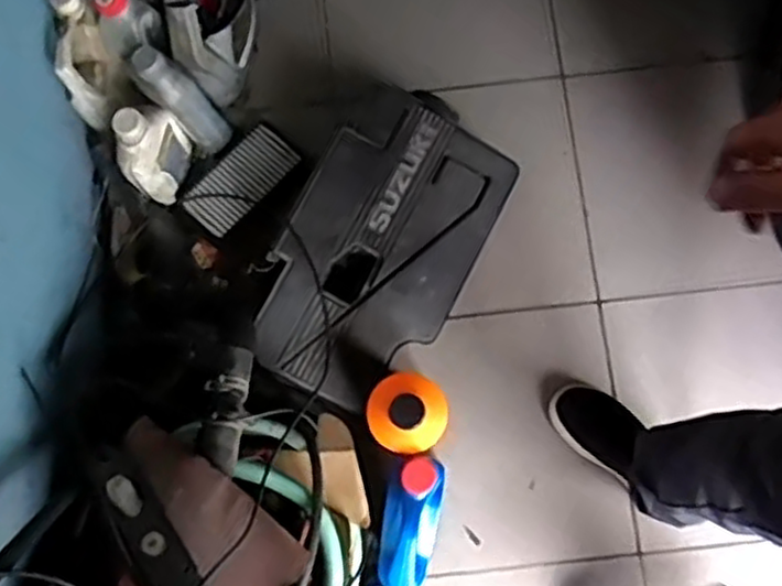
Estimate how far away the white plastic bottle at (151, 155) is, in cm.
125.9
